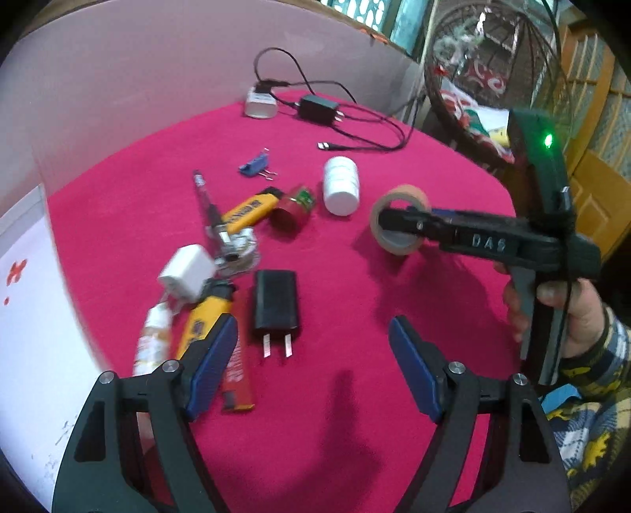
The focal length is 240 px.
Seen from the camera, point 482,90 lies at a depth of 111 cm.
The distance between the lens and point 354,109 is 49 cm.
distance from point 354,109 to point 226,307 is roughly 55 cm
